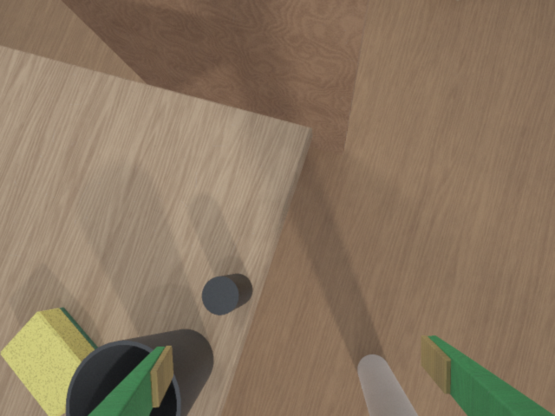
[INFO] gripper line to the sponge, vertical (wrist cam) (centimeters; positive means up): -10.2
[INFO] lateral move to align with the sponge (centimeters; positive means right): -22.9
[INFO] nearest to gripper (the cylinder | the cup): cylinder
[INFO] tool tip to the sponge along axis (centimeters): 19.9
